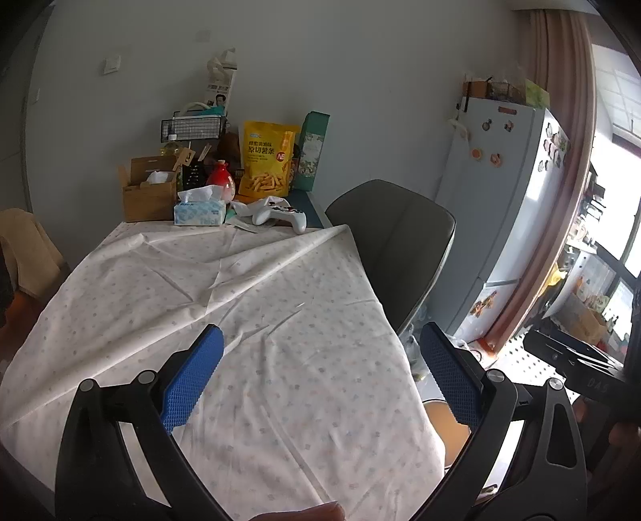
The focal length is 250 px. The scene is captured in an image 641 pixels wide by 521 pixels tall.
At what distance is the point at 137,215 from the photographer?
55.8 cm

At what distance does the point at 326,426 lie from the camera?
251mm

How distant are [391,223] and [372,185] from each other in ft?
0.53

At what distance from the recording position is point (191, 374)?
0.256ft

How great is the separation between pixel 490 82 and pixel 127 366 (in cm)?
158.8

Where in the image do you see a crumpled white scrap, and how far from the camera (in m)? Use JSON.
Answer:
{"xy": [240, 207], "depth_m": 0.709}

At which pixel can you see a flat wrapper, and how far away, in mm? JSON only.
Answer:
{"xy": [246, 227], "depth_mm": 640}

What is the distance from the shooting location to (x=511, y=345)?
1391 millimetres

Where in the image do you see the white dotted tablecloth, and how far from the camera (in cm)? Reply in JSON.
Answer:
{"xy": [257, 305], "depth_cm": 41.4}

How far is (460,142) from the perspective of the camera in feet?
3.35

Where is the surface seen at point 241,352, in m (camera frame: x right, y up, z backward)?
(-0.113, -0.137, -0.326)

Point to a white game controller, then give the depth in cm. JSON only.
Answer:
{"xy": [281, 217], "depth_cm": 67.5}

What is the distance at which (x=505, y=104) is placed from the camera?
0.72 m

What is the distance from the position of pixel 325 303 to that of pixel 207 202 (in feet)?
1.37

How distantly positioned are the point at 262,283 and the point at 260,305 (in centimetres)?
6.2

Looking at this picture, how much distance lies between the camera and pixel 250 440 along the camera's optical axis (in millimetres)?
216

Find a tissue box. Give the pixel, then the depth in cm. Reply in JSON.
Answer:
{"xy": [199, 213], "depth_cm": 58.6}

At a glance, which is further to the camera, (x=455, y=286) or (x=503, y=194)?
(x=455, y=286)

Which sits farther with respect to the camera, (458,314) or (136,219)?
(458,314)

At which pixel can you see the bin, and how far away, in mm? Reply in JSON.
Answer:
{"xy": [445, 425], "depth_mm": 591}

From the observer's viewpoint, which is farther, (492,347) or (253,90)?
(492,347)

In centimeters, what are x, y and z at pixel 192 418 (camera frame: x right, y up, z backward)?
(-15.2, -19.2, -21.8)

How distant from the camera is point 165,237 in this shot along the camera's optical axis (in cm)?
51.6
